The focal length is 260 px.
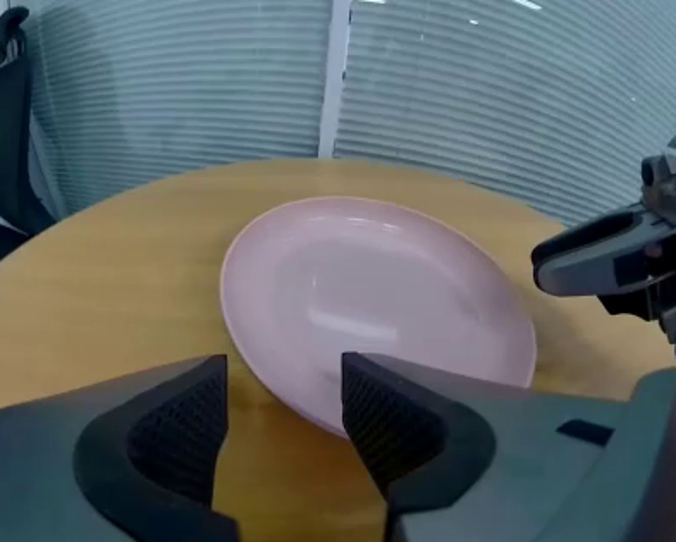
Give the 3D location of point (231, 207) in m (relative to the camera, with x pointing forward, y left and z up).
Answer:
(0.307, 0.136, 0.081)

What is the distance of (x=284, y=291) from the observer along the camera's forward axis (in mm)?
211

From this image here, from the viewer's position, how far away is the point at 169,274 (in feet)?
0.675

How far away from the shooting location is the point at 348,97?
49.5 centimetres

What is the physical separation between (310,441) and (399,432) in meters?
0.093

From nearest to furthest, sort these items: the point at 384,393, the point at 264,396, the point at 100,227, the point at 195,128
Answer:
the point at 384,393 → the point at 264,396 → the point at 100,227 → the point at 195,128

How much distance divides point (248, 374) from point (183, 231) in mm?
184

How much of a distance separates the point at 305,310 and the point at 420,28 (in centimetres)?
58.8

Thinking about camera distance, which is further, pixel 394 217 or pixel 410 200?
pixel 410 200

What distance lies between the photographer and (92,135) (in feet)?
1.775

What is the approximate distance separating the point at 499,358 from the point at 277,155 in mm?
602

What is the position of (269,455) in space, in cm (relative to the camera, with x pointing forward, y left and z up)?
(13.0, 3.4, -10.5)

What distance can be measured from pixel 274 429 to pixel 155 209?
0.958ft

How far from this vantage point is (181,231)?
25.4 cm

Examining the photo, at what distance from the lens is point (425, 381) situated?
7.3 cm

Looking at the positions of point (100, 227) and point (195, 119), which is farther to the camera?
point (195, 119)

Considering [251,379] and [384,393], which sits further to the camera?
[251,379]

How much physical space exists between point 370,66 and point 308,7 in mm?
183

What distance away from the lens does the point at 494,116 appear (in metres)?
0.500

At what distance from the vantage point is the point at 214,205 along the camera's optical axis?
30.4cm

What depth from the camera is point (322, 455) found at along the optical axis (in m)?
0.137

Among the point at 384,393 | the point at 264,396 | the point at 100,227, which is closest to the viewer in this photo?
the point at 384,393

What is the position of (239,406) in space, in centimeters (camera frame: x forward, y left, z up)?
(14.6, 5.7, -8.5)
